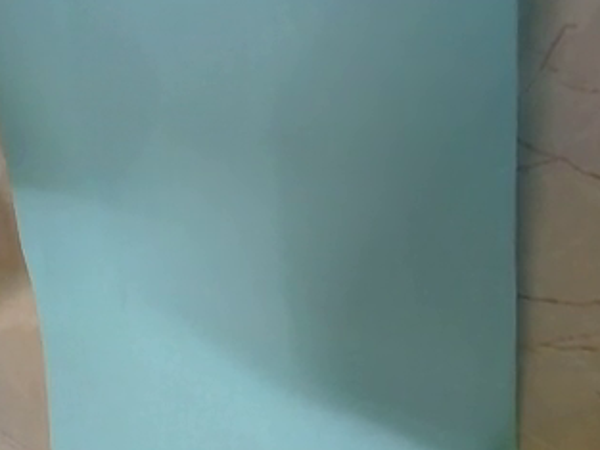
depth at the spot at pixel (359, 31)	8.2 cm
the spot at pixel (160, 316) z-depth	12.5 cm
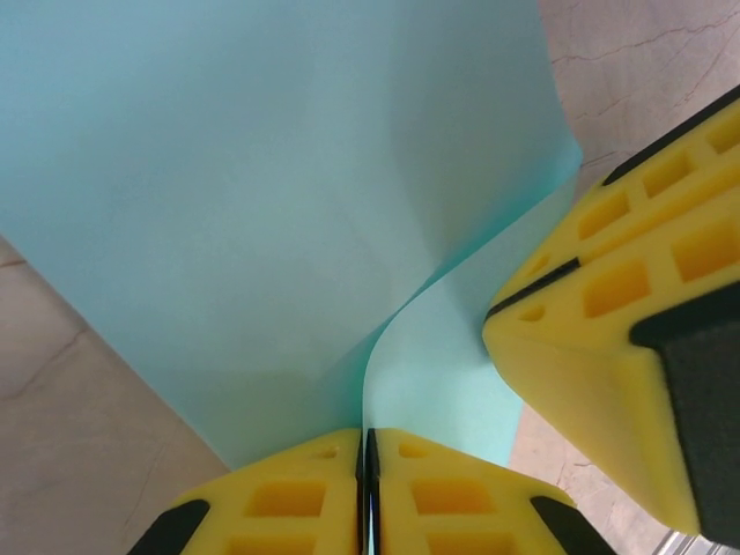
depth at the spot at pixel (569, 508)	6.0 cm
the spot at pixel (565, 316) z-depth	6.8 cm
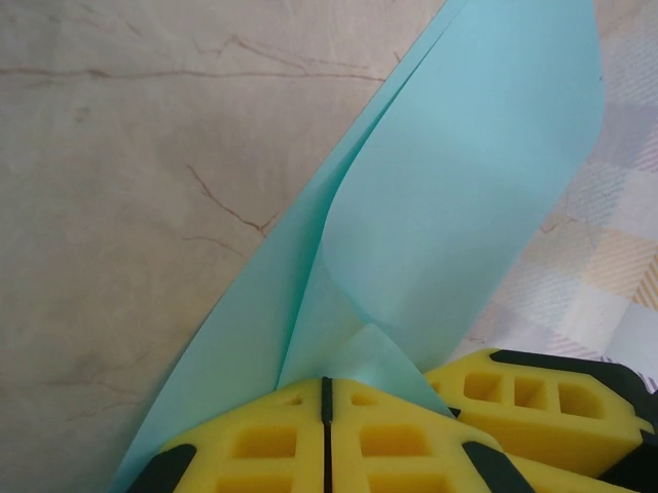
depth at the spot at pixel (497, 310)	16.0 cm
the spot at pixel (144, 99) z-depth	4.6 cm
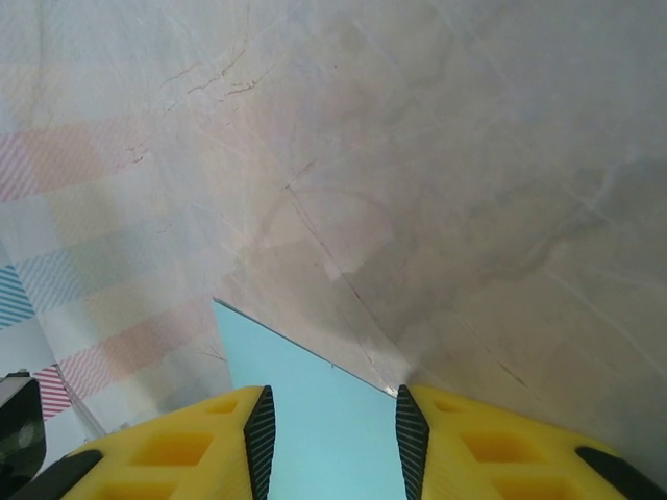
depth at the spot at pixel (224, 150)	10.6 cm
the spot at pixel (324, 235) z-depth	9.2 cm
